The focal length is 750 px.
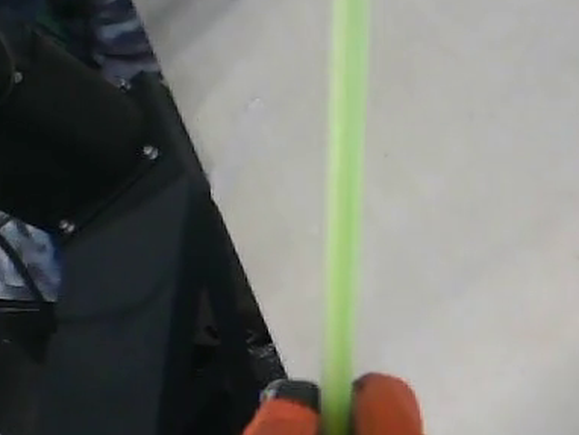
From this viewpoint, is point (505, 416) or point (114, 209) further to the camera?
point (114, 209)

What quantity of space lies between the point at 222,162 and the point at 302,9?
10.8cm

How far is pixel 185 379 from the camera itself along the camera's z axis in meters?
0.427

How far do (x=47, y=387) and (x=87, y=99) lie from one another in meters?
0.170

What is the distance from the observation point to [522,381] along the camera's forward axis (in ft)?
0.935

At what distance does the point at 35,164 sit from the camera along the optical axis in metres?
0.433

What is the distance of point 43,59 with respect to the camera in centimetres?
41.1

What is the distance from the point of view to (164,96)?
0.485 m

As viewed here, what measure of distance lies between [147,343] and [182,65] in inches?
7.76

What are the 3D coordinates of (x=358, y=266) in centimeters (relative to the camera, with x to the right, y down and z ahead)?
(3.3, 2.3, 35.6)

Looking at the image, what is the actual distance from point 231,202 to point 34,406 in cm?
16.9

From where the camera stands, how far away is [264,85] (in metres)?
0.456

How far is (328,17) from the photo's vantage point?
44.8 centimetres

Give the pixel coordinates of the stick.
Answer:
(346, 131)

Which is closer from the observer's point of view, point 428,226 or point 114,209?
point 428,226

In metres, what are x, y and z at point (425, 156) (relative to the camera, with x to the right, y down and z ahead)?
(0.066, -0.029, 0.360)

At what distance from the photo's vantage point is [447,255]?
0.329m

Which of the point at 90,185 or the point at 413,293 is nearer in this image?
the point at 413,293
